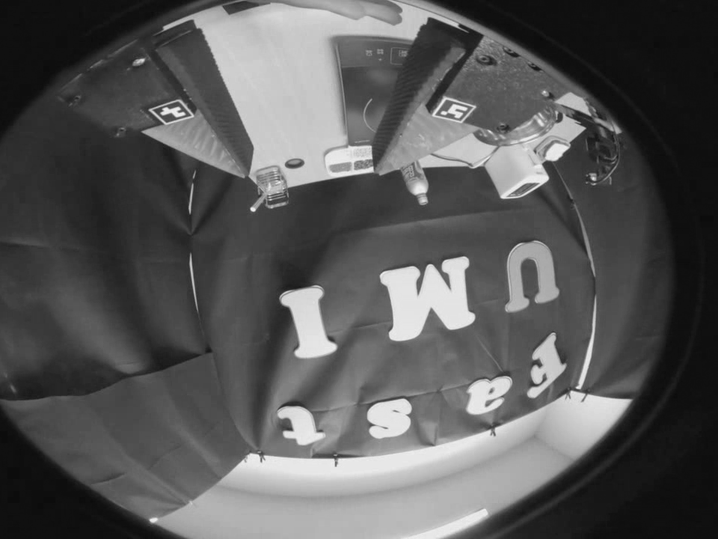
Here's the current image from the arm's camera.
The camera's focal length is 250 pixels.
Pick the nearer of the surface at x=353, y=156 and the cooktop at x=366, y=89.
The cooktop at x=366, y=89.
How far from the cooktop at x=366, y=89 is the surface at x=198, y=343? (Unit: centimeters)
Around 100.8 centimetres.
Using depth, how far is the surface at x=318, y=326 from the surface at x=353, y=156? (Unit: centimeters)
Around 65.7 centimetres.
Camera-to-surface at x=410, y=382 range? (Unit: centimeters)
Around 89.5 centimetres.
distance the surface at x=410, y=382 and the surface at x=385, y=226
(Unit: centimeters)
Around 72.4 centimetres.
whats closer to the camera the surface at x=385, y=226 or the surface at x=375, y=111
The surface at x=375, y=111.
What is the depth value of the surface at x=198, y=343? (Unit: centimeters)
Around 71.6 centimetres.
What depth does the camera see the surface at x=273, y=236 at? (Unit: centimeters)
Around 84.1 centimetres.
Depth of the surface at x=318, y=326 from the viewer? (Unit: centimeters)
Around 84.6 centimetres.
